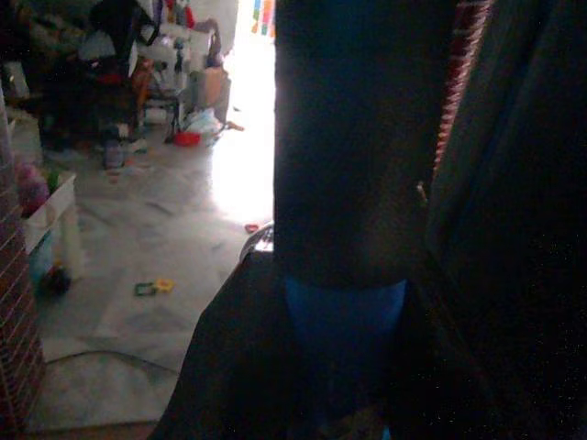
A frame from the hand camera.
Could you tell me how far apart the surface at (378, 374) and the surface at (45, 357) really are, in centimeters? My estimate is 123.0 cm.
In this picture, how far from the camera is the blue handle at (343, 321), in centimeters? 6.0 cm from the camera.
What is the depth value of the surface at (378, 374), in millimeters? It's about 65 mm away.
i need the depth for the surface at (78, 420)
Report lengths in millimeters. About 880 mm.
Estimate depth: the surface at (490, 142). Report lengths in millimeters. Around 776 mm.
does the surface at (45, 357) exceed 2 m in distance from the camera Nope
